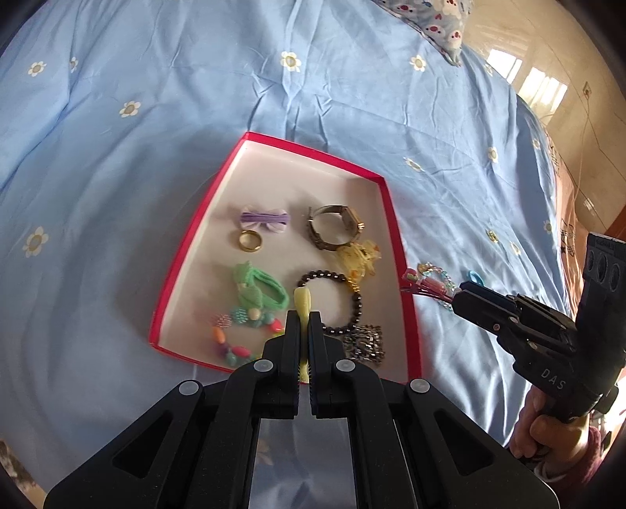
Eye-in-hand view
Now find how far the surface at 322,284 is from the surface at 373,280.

They're about 6 cm apart.

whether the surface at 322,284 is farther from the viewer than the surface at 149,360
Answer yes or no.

Yes.

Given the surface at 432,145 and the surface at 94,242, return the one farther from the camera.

The surface at 432,145 is further away.

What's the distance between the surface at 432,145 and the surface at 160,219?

roughly 56 cm

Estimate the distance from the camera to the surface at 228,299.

It's about 19 cm away.

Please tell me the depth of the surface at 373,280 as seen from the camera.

Estimated at 24 cm.

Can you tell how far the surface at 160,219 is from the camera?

The camera is 21 cm from the surface at 160,219.

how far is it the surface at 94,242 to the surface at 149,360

15 cm or so.

